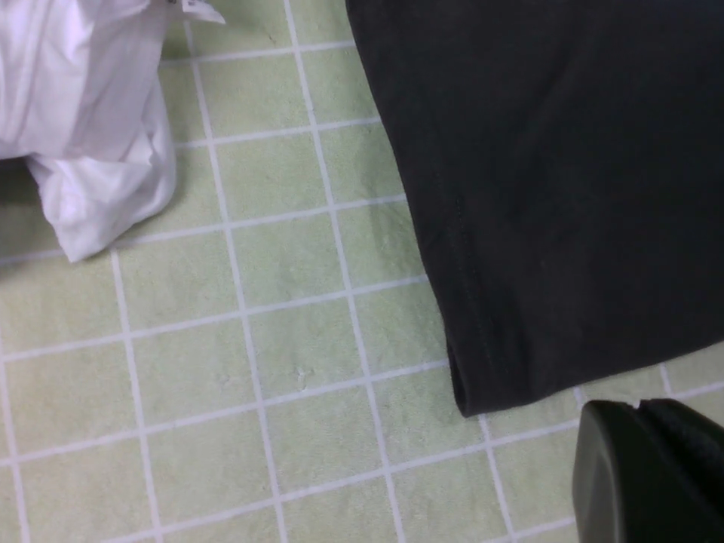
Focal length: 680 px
Input: How far is the spot located at (611, 189) from where the picture was taken?
Output: Roughly 0.324m from the viewpoint.
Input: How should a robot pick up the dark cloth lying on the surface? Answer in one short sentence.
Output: Pinch it gently by an edge or corner and lift it slowly.
Input: Distance of the spot at (464, 255) from the lens?
Output: Close to 0.298m.
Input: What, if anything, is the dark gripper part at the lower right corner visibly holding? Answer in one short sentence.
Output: It is not visibly holding anything.
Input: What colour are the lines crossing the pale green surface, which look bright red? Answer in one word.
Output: White
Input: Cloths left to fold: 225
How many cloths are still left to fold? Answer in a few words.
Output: 225 cloths
